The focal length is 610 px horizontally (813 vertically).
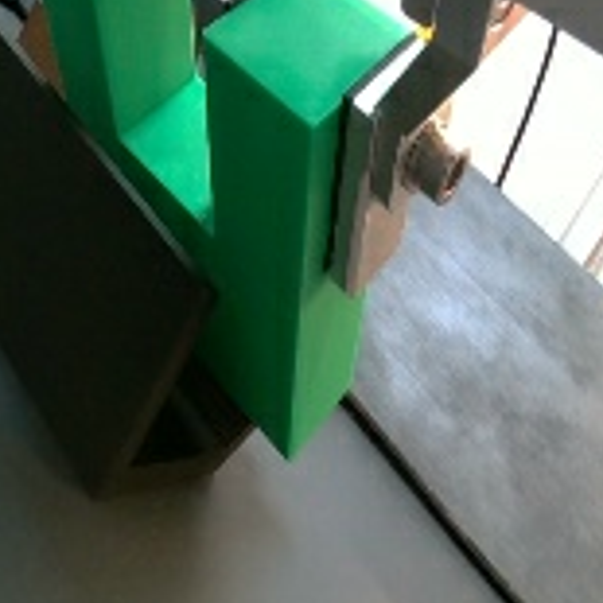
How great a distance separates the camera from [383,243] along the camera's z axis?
128 millimetres

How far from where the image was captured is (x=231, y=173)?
0.127 metres

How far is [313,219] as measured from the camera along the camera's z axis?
0.120m

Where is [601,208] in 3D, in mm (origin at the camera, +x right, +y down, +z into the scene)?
(234, -55, 491)

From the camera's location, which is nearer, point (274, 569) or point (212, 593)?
point (212, 593)

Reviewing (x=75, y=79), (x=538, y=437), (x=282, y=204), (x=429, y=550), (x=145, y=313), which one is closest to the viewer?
(x=282, y=204)

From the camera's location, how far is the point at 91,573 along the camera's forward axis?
0.127m

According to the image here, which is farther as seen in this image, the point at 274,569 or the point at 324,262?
the point at 274,569

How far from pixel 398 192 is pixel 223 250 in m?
0.045

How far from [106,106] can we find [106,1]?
0.022m

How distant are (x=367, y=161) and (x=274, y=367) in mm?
51

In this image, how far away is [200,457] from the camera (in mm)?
180

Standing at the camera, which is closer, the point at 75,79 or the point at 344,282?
the point at 344,282

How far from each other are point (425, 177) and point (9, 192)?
114mm

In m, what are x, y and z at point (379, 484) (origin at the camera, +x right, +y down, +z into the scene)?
(0.039, 0.070, 0.313)

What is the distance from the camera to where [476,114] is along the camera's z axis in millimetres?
572

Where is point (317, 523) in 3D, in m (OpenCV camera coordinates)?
(0.006, 0.062, 0.226)

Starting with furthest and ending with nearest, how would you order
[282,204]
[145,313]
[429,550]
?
[429,550]
[145,313]
[282,204]

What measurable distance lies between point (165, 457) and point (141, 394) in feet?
0.092

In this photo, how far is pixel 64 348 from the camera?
15.1cm

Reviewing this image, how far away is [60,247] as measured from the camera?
15.4 centimetres

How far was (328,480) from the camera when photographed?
0.266 meters
